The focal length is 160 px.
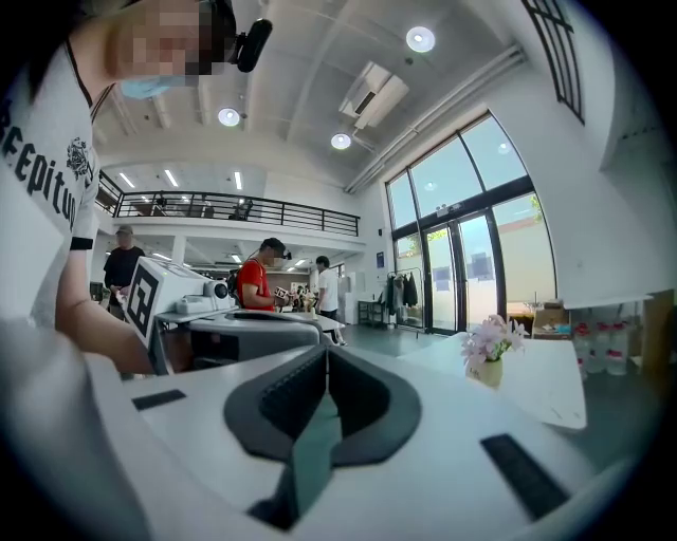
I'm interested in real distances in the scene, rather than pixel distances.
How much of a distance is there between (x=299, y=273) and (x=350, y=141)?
14.583ft

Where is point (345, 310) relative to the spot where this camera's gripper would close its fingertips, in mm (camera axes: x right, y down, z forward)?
(487, 1314, 5104)

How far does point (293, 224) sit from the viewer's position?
4281mm

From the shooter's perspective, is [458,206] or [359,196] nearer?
[458,206]

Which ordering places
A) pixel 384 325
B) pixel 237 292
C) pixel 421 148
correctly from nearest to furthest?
1. pixel 237 292
2. pixel 421 148
3. pixel 384 325

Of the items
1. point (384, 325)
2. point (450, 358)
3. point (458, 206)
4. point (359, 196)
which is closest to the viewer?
point (450, 358)

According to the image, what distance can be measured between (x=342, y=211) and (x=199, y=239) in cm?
415.0

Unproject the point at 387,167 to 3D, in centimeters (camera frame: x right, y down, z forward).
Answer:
(155.3, -279.4, 379.1)

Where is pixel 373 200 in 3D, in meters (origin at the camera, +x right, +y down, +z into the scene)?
(1.290, -2.080, 4.475)

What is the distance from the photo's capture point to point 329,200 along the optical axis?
4.719 metres

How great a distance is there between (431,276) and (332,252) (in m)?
3.075

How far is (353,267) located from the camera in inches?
214.25

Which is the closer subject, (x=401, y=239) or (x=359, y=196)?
(x=401, y=239)

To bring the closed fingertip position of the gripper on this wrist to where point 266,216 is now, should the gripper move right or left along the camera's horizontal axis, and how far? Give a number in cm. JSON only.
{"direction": "left", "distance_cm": 172.1}

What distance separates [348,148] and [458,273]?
170.86 inches

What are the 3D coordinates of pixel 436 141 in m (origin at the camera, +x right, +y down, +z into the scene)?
(2.411, -2.942, 2.654)

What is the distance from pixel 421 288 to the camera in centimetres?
343.3

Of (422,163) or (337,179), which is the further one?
(337,179)

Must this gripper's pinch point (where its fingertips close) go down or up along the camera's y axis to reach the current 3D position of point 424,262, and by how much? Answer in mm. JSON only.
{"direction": "up", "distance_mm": 209}

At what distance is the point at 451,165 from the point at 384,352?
408.3 cm

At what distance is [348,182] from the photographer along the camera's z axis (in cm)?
486.7

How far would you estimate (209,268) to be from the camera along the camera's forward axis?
448.1cm

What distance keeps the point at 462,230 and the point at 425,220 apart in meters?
0.895

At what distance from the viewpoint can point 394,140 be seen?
10.003ft

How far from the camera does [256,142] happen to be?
341.5 centimetres

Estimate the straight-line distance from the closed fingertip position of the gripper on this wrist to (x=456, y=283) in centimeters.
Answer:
366.6

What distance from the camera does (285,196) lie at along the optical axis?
13.586ft
